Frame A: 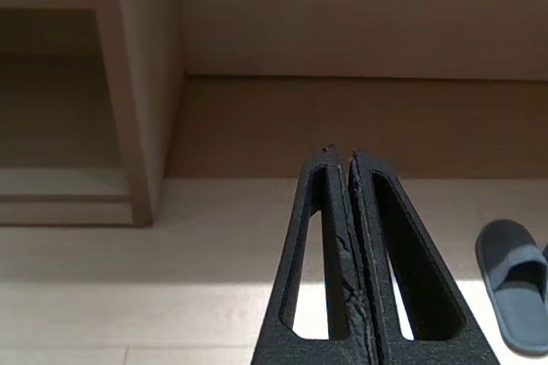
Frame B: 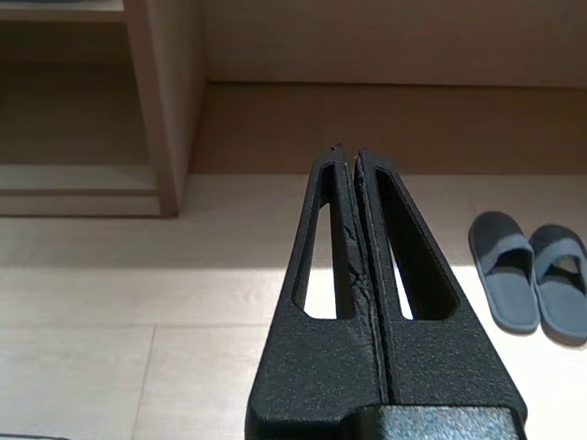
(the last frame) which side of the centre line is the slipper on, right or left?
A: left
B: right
B

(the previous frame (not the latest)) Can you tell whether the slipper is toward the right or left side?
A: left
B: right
B

